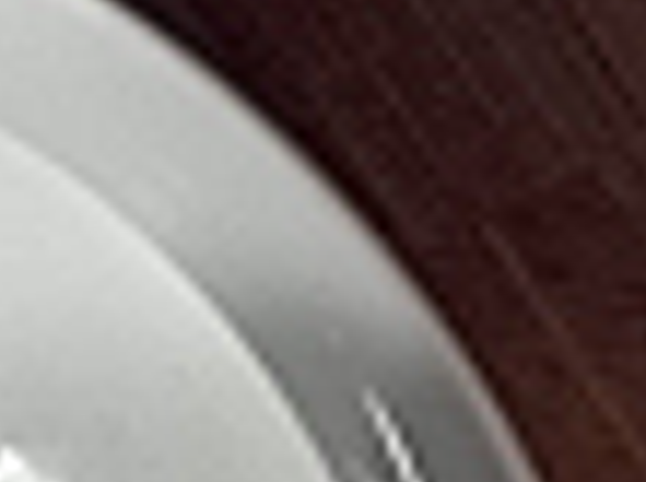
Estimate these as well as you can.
Prompt: Say whether the spot at column 428, row 252 is located less than 0.49 meters from the camera that shot this. Answer yes or no.
Response: no

Prompt: Say the depth of the spot at column 5, row 346. Use m.
Response: 0.156

Prompt: Measured from the camera, is the spot at column 205, row 346 farther than the spot at column 276, row 229? Answer yes or no.
Response: yes

Prompt: How far from the spot at column 135, row 276 is the spot at column 616, row 276? Use m.
Response: 0.895

Prompt: Estimate the real-world distance between the spot at column 428, row 252 and the spot at column 205, row 346. Use m.
Response: 0.872

Prompt: Of the spot at column 616, row 276 and the spot at column 135, row 276, which has the smaller depth?
Response: spot at column 135, row 276

Prompt: How far does the camera sit from the spot at column 311, row 205? Use m.
Response: 0.126

